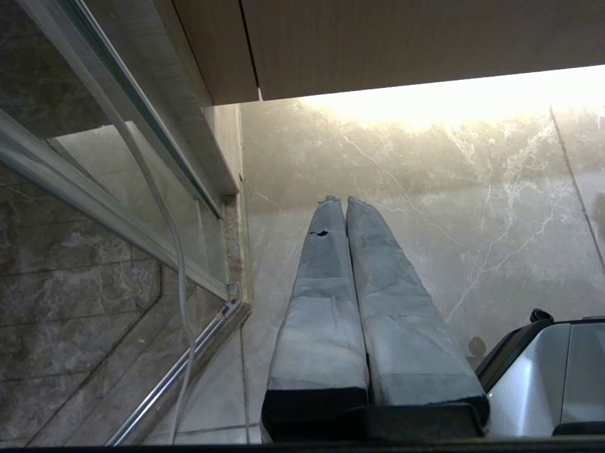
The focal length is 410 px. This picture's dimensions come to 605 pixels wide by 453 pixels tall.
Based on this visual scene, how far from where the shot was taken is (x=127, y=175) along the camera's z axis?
11.79 inches

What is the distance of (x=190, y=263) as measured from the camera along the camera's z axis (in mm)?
426

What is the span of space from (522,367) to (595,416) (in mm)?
74

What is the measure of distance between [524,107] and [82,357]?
0.846 metres

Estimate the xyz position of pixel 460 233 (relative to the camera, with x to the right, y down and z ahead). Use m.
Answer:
(0.260, 0.011, 0.666)

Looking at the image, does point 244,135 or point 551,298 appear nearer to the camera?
point 551,298

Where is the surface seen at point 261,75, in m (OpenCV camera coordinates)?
(-0.047, -0.175, 0.469)

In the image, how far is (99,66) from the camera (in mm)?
290

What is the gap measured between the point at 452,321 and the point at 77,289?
0.581 m

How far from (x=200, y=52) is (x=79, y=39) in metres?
0.175

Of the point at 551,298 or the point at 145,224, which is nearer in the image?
the point at 145,224

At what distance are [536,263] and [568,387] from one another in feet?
1.046

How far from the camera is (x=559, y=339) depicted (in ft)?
1.254

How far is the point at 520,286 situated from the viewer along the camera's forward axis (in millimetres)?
635

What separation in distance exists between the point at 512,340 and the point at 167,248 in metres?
0.338

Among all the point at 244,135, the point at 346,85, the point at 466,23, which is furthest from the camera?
the point at 244,135

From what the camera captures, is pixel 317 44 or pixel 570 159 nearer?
pixel 317 44

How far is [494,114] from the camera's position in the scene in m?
0.732

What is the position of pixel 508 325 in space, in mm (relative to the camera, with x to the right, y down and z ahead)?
(306, 148, 593)

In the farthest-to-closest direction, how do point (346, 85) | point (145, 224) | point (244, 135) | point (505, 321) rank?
1. point (244, 135)
2. point (505, 321)
3. point (346, 85)
4. point (145, 224)

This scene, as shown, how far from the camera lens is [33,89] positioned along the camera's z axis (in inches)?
7.91

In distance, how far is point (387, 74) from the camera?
0.490m

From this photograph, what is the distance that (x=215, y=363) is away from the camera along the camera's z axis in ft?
1.977
